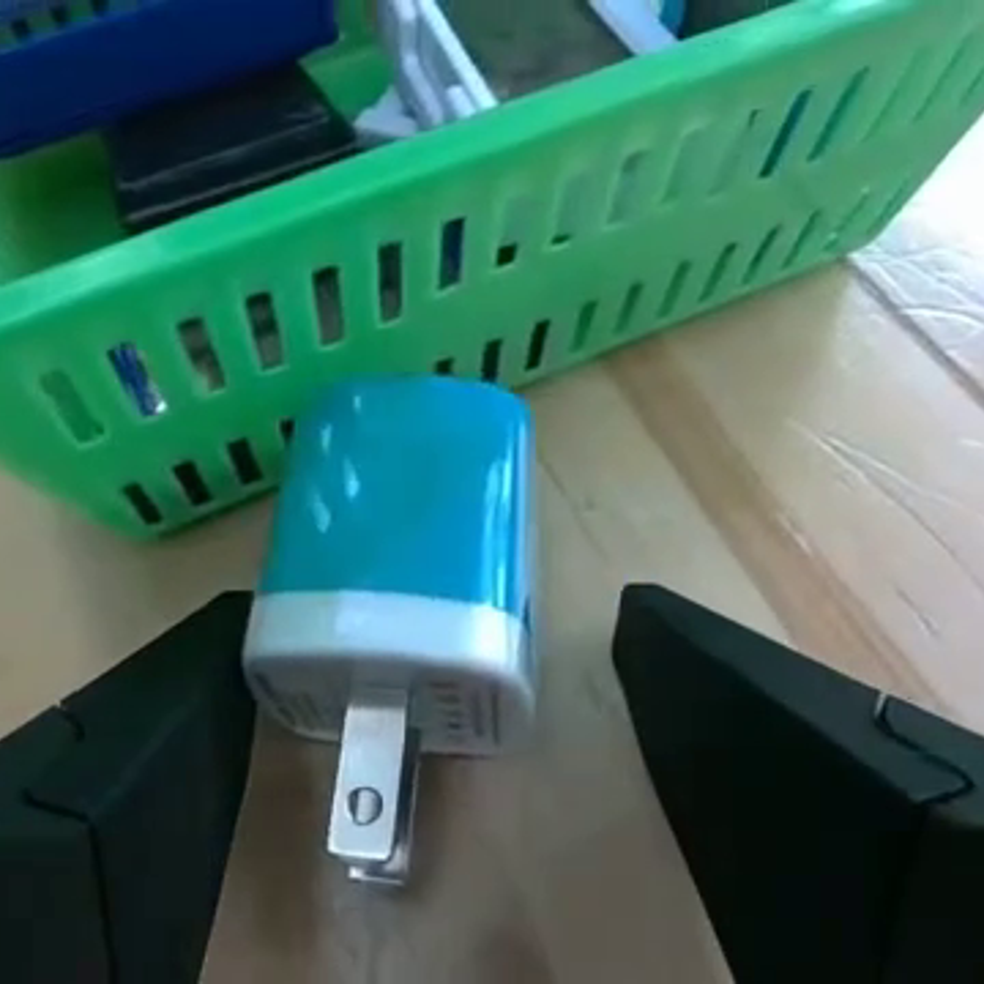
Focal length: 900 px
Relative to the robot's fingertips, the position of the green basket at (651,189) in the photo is higher.
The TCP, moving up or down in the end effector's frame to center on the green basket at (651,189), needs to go 0.052 metres up.
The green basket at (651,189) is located 0.056 metres from the end effector's fingertips.
